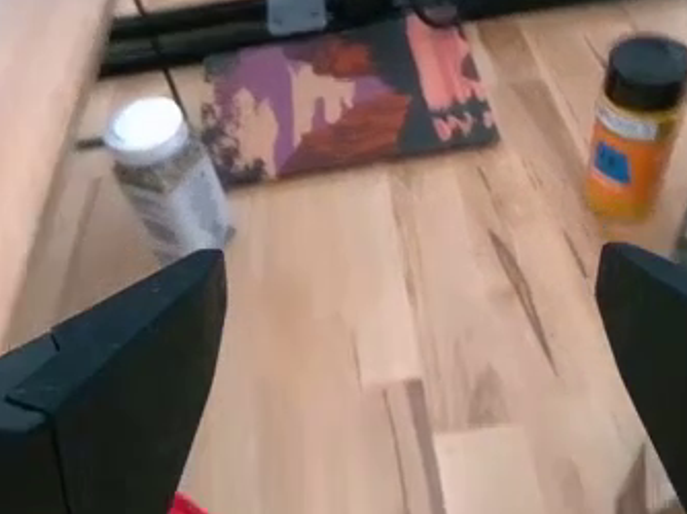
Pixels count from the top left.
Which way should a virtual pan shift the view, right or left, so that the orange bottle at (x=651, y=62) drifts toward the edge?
left
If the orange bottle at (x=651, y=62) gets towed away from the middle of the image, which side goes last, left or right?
left
